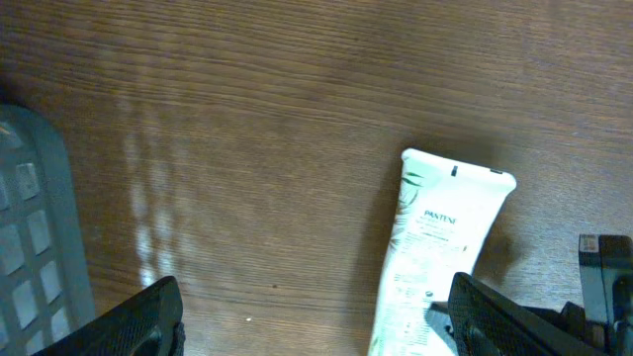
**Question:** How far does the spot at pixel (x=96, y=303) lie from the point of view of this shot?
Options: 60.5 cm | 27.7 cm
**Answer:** 27.7 cm

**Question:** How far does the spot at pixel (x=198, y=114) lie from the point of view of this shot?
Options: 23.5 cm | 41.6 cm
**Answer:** 23.5 cm

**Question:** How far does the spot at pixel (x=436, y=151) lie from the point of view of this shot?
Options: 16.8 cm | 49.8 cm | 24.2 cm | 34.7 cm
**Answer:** 24.2 cm

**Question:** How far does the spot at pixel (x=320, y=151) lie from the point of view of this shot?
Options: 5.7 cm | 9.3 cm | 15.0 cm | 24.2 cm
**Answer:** 24.2 cm

